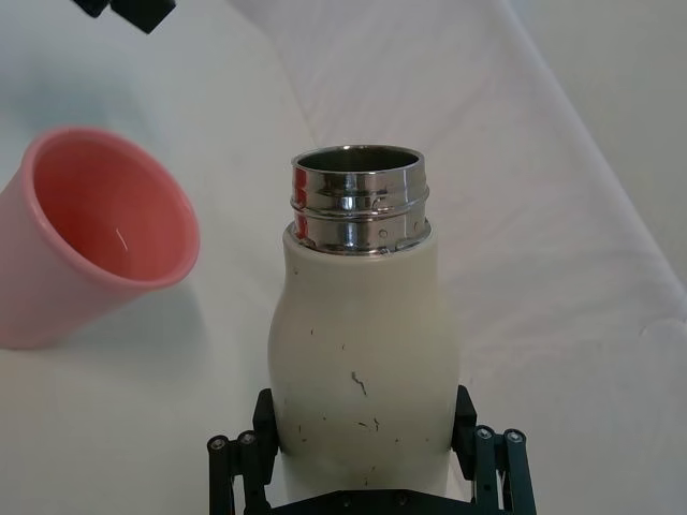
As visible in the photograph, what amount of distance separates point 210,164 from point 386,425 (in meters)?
0.301

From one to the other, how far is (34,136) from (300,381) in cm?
21.5

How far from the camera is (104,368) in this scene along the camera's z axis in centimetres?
20.5

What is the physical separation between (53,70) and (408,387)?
29.3 cm

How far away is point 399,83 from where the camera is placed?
542 mm

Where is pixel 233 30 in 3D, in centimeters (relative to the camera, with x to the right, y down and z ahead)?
(-15.0, -30.8, 55.2)

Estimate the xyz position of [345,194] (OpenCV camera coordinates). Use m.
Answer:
(-0.001, -0.019, 0.113)

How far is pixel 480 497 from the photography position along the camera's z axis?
129 mm

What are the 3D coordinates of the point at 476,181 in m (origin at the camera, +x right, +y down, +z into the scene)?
(0.152, -0.098, 0.499)

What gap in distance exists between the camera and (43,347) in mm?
186

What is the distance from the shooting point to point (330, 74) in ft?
1.949

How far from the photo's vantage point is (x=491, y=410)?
483mm

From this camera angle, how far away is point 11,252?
0.446 ft

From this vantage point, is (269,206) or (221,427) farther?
(269,206)

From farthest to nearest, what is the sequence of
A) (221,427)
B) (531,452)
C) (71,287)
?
(531,452) > (221,427) > (71,287)

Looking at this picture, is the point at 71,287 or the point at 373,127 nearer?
the point at 71,287

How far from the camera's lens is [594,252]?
0.440m

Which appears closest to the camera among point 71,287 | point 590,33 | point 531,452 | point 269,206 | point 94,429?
point 71,287

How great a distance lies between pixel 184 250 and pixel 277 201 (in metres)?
0.270

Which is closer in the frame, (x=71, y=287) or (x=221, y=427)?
(x=71, y=287)

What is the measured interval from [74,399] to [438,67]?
20.00 inches

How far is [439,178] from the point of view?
1.704 ft

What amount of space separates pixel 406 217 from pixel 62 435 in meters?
0.172
